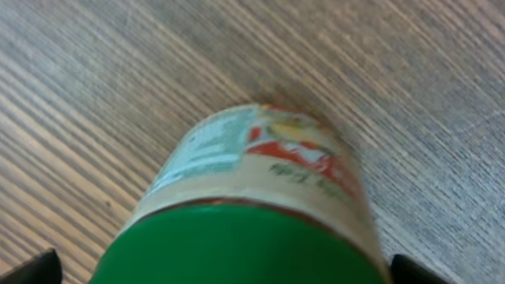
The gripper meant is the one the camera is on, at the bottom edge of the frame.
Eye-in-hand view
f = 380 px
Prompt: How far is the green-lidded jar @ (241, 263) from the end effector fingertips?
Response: 3.8 cm

